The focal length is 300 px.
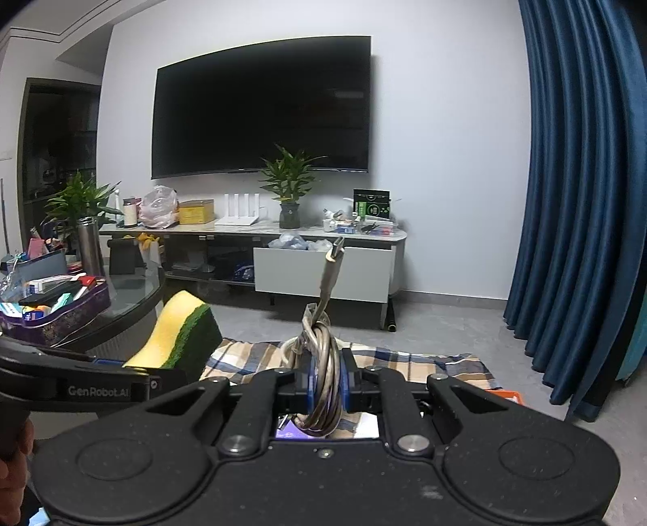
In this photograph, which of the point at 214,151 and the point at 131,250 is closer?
the point at 131,250

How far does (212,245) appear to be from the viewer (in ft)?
5.009

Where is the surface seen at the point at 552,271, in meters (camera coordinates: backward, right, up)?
(-1.015, 0.975, 0.046)

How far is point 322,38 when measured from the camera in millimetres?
1240

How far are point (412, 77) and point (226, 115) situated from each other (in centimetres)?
106.4

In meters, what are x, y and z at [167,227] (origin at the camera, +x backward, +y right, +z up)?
(-1.491, -0.884, 0.304)

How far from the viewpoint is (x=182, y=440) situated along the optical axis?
51 millimetres

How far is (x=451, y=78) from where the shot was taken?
1.245 m

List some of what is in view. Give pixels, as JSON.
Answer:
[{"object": "coiled USB cable", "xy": [321, 376]}]

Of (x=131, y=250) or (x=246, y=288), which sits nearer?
(x=131, y=250)

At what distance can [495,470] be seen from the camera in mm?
42

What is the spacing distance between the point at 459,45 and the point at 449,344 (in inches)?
63.73

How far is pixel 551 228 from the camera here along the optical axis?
1.081m

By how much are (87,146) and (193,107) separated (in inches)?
65.47

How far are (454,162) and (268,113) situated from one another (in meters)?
1.039

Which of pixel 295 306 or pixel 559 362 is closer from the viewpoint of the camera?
pixel 559 362

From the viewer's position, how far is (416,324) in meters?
1.463

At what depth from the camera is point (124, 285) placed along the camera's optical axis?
2.209 ft
